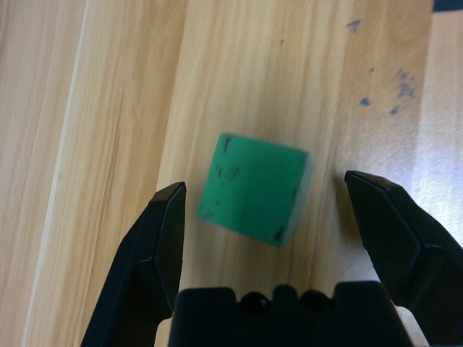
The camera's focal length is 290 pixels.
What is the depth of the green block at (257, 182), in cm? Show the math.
Actual size ≈ 4.1 cm
Edges: (243, 233), (269, 142)
Size in the image = √((269 - 243)² + (233 - 142)²) = 95 px
Depth = focal length × actual size / size in the image = 290 × 4.1 / 95 = 12.5 cm
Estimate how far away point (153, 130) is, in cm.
18.8
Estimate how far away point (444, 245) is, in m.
0.076
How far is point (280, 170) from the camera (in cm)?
12.0
